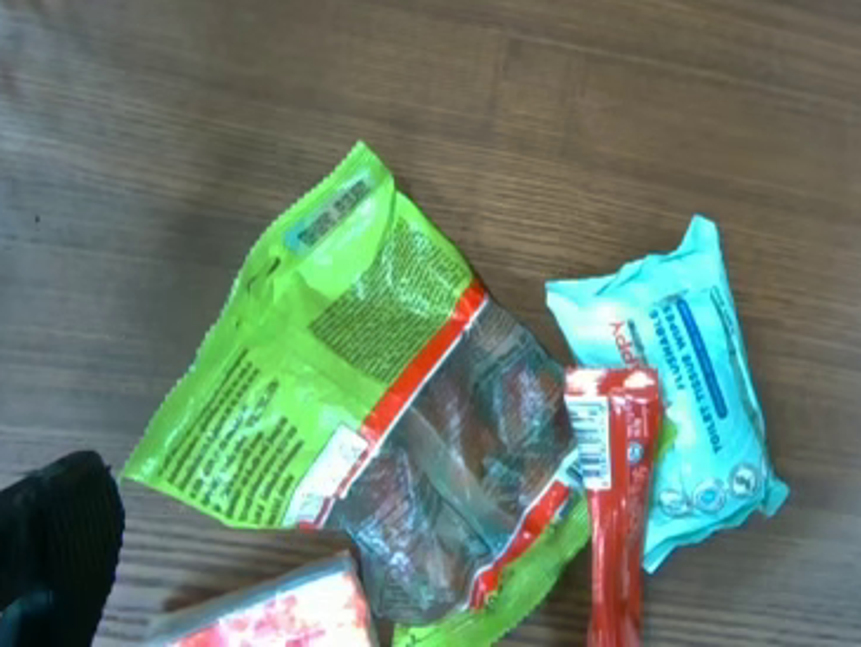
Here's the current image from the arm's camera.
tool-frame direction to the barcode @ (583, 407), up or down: down
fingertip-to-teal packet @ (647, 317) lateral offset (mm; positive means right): +57
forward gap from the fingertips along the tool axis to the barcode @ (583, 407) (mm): 152
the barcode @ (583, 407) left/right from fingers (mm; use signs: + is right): +29
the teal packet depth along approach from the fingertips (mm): 186
